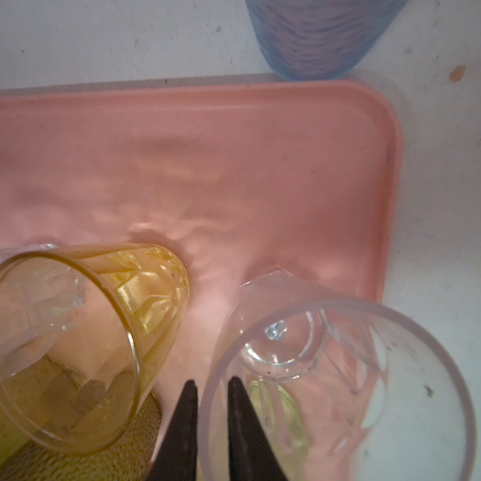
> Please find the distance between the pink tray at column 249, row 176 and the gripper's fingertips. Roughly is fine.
~120 millimeters
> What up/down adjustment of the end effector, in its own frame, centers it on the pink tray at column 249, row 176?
45 millimeters up
